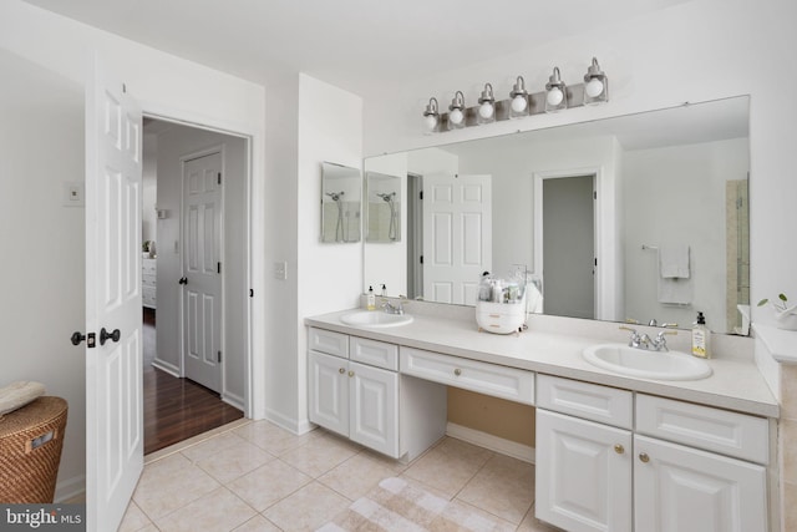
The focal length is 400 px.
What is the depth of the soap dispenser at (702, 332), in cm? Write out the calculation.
Endpoints: (701, 311), (701, 358)
Actual size: about 20.3 cm
Apparent size = 358 - 311 = 47 px
Distance = focal length * actual size / apparent size = 400 * 20.3 / 47 = 172.8 cm
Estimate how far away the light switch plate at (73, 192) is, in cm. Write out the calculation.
Endpoints: (73, 181), (73, 206)
Actual size: about 12.6 cm
Apparent size = 206 - 181 = 25 px
Distance = focal length * actual size / apparent size = 400 * 12.6 / 25 = 201.6 cm
